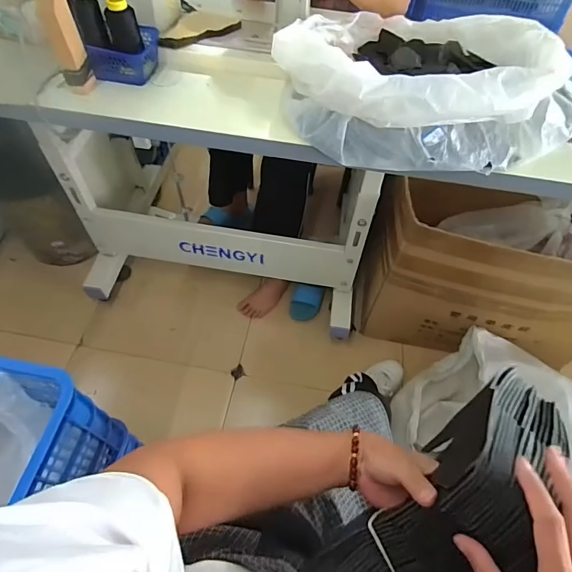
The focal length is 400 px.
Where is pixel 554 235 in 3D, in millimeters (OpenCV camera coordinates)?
(827, -158, 1196)

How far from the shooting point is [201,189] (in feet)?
5.113

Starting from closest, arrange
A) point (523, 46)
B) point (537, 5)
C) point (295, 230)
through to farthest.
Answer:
point (523, 46) → point (295, 230) → point (537, 5)

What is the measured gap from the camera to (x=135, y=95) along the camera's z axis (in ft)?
2.422

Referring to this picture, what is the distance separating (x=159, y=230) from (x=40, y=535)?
3.781 feet

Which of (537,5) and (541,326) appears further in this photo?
(537,5)

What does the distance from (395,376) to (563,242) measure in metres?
0.660

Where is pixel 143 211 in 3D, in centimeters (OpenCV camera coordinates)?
(-52.9, -28.4, 150.0)

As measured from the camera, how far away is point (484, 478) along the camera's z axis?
1.114 ft

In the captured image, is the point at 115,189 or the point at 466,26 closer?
the point at 466,26

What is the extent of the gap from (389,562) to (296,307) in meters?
0.966

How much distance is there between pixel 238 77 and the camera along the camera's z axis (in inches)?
29.83

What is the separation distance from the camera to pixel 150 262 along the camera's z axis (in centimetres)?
139.2

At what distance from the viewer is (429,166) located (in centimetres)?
61.7

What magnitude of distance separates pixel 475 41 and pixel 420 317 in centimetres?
70.0

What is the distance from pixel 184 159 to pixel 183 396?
2.816 ft

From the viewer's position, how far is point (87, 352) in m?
1.294

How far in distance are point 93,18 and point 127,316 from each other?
0.886 metres

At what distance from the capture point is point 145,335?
1350mm

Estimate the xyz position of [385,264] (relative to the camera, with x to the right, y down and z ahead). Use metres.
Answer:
(0.264, -0.062, 1.056)

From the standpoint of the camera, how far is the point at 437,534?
1.301 ft

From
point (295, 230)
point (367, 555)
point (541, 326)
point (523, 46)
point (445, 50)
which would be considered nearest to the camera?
point (367, 555)

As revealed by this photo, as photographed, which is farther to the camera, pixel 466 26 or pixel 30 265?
pixel 30 265
